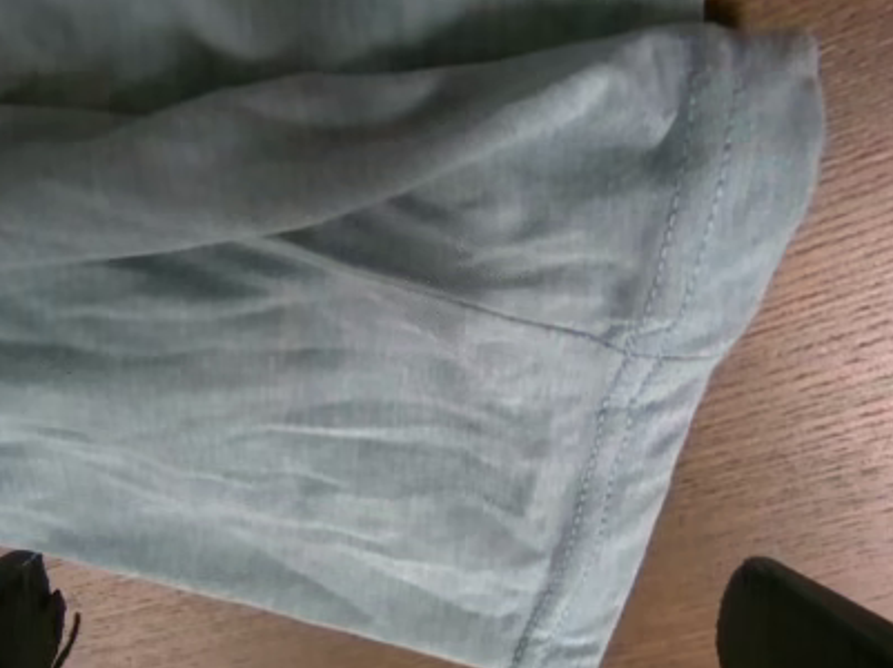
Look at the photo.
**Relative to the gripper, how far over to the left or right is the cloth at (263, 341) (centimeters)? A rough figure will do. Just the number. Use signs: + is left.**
3

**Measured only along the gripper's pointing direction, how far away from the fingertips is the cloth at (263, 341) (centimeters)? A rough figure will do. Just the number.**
8

